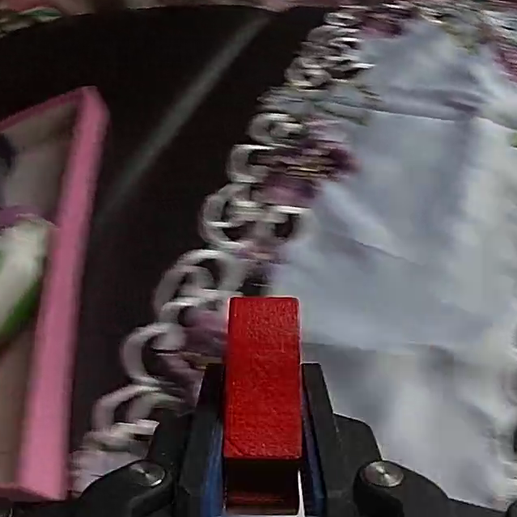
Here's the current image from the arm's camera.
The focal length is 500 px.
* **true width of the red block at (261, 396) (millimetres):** 15
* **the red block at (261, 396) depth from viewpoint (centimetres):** 9.8
